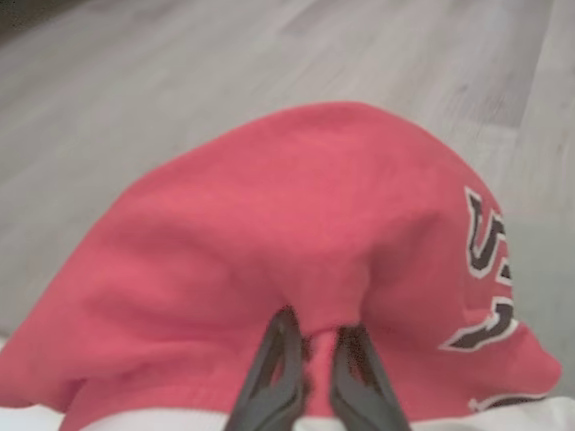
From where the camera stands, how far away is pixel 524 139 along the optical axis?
3.334 ft

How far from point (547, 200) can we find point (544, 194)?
0.59 inches

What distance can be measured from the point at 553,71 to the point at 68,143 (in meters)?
1.166

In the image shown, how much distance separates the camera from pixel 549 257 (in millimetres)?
260

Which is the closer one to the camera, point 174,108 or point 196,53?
point 174,108

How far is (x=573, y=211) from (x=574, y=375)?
0.754m

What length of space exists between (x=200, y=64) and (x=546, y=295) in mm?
1279

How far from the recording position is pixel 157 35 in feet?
5.130

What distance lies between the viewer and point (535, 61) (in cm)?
127.2

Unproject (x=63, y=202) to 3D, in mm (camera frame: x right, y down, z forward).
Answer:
(-430, -22, 975)

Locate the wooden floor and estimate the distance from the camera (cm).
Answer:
(75,103), 127.5 cm

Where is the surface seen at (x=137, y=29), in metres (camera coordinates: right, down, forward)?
(-0.457, -0.564, 1.610)

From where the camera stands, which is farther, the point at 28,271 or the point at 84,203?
the point at 84,203

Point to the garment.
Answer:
(293, 234)

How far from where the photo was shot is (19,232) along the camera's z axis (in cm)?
91.6

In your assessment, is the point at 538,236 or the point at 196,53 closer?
the point at 538,236

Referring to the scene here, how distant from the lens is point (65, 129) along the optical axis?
1.180 metres

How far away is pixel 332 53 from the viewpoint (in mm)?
1388

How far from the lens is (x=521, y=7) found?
1.551 m
